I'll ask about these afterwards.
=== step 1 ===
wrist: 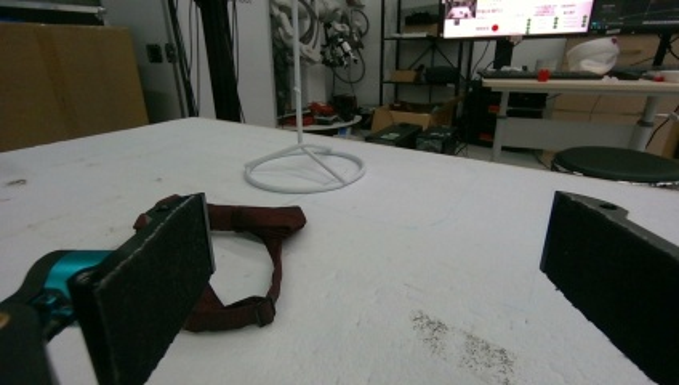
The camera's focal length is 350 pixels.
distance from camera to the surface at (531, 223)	0.28 metres
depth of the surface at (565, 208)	0.08 metres
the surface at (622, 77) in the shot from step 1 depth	1.38 metres
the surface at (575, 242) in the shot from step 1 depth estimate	0.08 metres
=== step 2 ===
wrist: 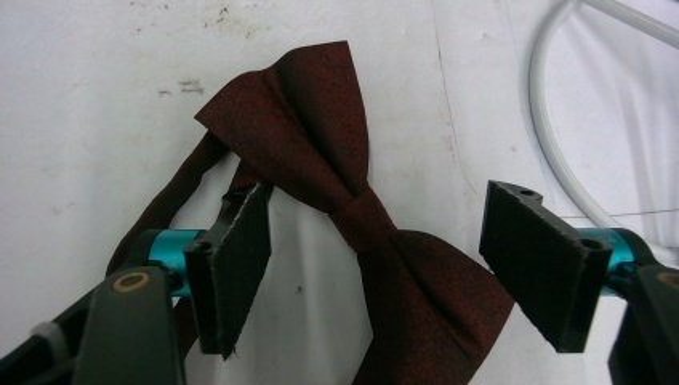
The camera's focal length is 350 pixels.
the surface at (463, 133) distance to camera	0.14 metres
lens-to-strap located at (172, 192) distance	0.12 metres
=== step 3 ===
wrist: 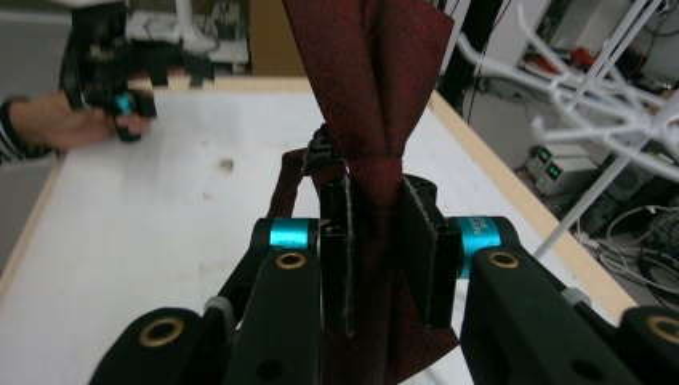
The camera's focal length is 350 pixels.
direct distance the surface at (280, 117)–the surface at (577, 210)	0.39 metres
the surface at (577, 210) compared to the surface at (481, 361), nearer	the surface at (481, 361)
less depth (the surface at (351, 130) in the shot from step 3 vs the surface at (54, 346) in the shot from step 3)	the surface at (351, 130) in the shot from step 3
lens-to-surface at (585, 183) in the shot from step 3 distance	1.56 metres
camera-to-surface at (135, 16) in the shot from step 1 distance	2.17 metres
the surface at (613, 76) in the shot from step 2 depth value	0.16 metres
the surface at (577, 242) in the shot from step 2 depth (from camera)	0.07 metres
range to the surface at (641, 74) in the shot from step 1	1.35 metres
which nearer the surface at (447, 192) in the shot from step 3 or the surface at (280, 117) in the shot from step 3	the surface at (447, 192) in the shot from step 3
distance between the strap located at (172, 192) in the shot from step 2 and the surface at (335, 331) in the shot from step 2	0.07 metres
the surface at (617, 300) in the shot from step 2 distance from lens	0.13 metres
